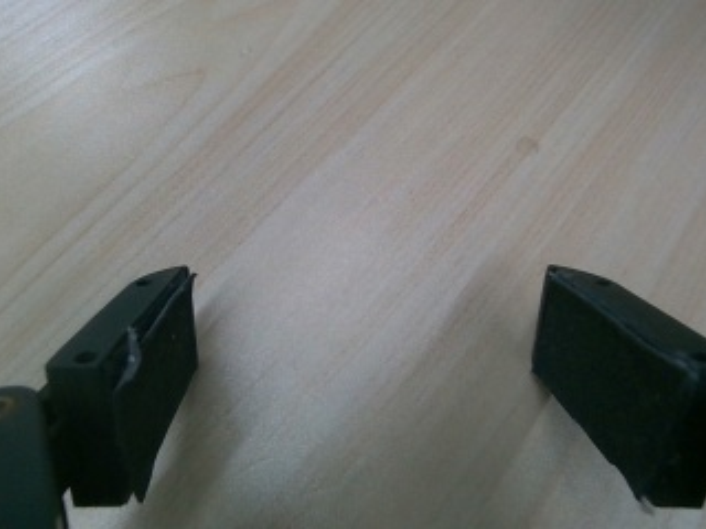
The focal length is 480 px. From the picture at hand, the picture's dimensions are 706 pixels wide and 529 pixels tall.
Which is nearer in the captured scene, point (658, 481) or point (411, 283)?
point (658, 481)

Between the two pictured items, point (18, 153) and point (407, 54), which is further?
point (407, 54)

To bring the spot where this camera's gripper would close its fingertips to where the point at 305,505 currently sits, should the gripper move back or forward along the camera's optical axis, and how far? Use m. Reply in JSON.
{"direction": "back", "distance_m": 0.021}

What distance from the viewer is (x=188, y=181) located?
0.122 metres

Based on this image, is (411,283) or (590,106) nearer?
(411,283)

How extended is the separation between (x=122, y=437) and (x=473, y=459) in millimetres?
69

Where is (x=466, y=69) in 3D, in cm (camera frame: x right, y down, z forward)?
(3.3, -5.8, 14.3)

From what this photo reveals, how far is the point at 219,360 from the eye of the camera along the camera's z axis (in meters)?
0.104

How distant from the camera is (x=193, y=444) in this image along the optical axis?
0.315ft

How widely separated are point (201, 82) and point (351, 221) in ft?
0.206

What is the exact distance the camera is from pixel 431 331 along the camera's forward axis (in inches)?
4.30

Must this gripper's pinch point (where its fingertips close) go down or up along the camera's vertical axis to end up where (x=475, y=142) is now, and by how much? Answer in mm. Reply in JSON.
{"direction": "up", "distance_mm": 41}

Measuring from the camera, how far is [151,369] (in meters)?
0.069

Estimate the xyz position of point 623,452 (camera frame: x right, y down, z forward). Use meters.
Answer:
(0.040, 0.028, 0.073)

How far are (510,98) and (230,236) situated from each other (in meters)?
0.088

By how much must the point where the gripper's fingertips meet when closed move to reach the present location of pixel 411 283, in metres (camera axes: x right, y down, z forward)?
(0.012, -0.003, 0.000)

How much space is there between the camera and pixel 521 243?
0.393 feet

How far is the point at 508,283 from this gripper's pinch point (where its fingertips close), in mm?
35

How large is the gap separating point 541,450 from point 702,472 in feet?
0.120

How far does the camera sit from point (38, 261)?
0.110 meters

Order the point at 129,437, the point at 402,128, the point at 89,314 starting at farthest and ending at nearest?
1. the point at 402,128
2. the point at 89,314
3. the point at 129,437

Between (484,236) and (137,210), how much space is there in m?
0.087

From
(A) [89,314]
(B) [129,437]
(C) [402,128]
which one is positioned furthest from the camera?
(C) [402,128]

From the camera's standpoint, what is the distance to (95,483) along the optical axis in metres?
0.061

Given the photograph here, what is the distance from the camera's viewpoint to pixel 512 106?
0.138 m

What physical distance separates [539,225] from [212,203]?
82 millimetres

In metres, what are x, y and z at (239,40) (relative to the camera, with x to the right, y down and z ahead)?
(-0.035, -0.068, 0.144)
